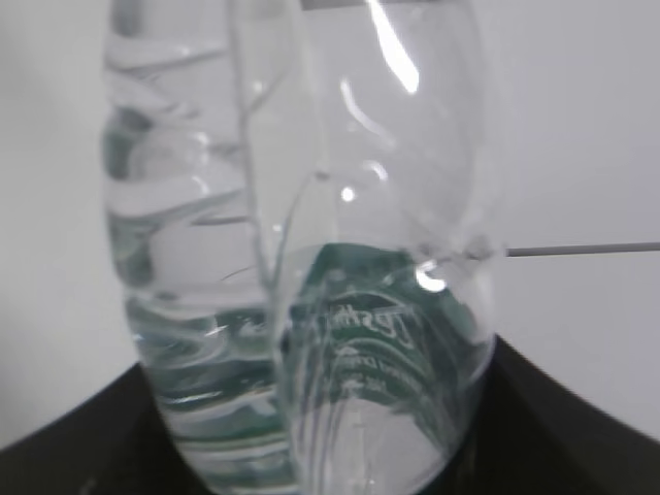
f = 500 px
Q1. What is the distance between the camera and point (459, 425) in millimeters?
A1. It's about 103 millimeters away.

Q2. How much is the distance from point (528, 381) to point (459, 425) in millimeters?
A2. Just about 25 millimeters.

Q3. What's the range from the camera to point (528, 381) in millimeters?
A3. It's 85 millimeters away.

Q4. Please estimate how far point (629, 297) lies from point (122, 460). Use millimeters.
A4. Best guess: 291 millimeters.

